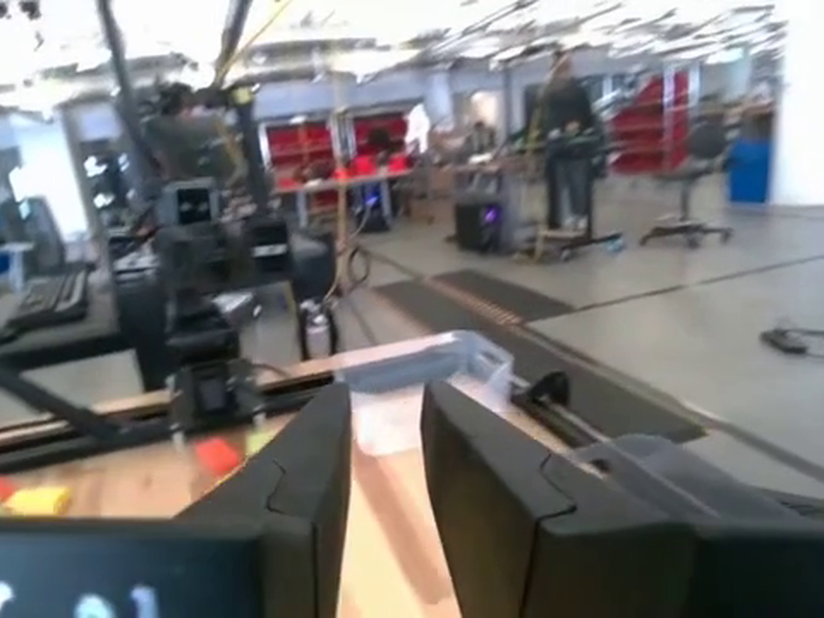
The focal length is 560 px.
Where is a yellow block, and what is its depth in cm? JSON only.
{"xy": [43, 500], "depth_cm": 60.1}
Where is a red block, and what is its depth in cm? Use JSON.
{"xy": [218, 455], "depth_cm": 66.4}
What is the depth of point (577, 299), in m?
4.02
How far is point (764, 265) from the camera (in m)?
4.18
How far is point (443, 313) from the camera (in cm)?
408.9
